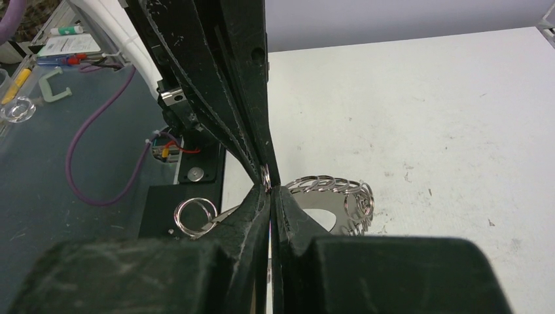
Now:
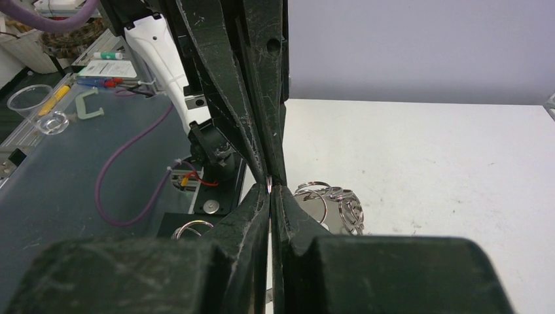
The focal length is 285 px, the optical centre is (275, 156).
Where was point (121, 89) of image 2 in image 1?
[86, 65]
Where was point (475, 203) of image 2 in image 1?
[467, 137]
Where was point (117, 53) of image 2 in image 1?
[76, 27]
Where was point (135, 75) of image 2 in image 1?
[98, 48]
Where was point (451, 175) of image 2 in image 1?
[442, 112]
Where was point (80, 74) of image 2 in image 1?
[40, 54]
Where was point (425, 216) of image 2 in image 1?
[417, 157]
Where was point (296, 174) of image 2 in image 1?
[280, 130]
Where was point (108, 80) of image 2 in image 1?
[70, 57]
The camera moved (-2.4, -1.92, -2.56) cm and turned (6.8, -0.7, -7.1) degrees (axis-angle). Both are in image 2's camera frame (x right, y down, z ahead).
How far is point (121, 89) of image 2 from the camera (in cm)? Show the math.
In image 1: (86, 65)
Lens distortion: small
Corrected for the turn = (86, 65) rotated by (-6.8, 0.7, 7.1) degrees = (107, 80)
Parallax in x = 107 - 121 = -14 px
Pixels from centre = 107 - 275 = -168 px
Depth = (focal length * move right - pixels from centre * move ahead) / parallax = (285 * (-2.4) - (-168) * (-2.56)) / (-14) = (-684 - 430.08) / (-14) = -1114.08 / (-14) = 79.6 cm
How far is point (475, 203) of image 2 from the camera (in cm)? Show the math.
In image 1: (467, 137)
Lens distortion: small
Corrected for the turn = (467, 137) rotated by (-6.8, 0.7, 7.1) degrees = (472, 195)
Parallax in y = 195 - 203 = -8 px, too small to triangulate
Depth by eye ~ 52.9 cm
